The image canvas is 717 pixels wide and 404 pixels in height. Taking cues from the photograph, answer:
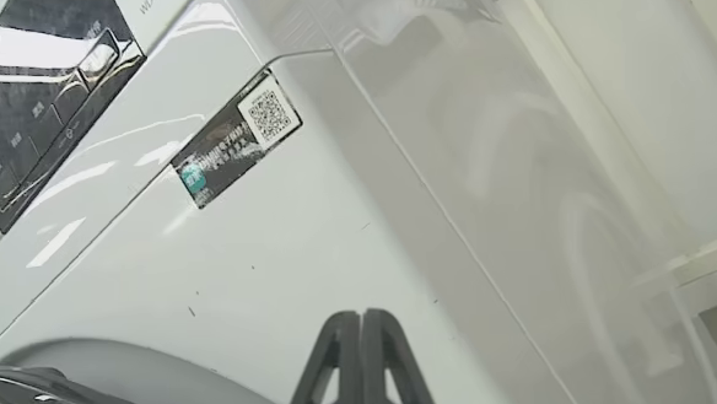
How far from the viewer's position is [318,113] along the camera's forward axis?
0.719 feet

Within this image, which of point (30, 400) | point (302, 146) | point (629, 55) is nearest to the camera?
point (302, 146)

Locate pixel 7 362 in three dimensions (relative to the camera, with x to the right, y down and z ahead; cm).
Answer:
(-19.6, 9.0, 32.3)

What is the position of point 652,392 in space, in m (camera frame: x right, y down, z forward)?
(0.168, 0.110, 0.341)

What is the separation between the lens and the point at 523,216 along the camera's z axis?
322 millimetres

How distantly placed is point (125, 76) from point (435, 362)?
169 mm

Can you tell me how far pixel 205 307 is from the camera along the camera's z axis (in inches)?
9.99

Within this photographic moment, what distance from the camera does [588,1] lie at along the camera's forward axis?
89.6 cm

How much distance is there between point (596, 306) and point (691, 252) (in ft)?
2.243

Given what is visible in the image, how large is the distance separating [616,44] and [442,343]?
2.663 ft

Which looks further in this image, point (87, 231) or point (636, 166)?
point (636, 166)

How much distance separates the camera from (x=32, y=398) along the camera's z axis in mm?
258

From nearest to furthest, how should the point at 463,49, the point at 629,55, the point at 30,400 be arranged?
1. the point at 30,400
2. the point at 463,49
3. the point at 629,55

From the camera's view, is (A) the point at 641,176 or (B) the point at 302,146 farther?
(A) the point at 641,176

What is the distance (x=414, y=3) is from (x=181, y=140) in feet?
0.650

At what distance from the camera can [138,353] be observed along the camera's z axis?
275 mm

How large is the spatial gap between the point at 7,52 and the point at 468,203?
23.3cm

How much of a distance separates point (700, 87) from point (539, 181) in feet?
2.051

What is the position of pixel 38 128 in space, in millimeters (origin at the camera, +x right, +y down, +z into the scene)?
(-152, -35, 281)

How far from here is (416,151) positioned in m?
0.265

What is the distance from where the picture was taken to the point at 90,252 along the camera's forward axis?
0.907ft

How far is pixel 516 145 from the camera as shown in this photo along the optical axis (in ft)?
1.232

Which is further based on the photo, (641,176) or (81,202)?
(641,176)
